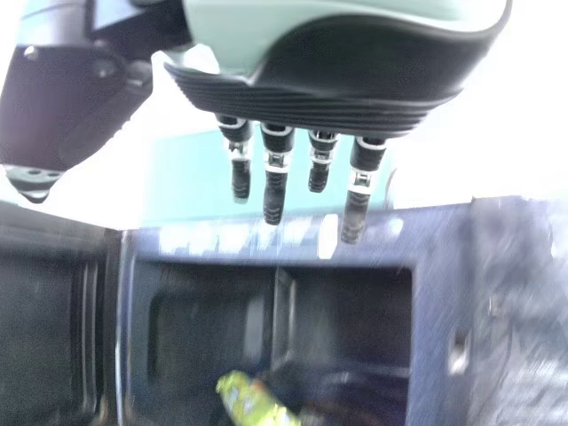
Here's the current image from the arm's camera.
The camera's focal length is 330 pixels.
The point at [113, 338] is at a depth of thirty-two centimetres.
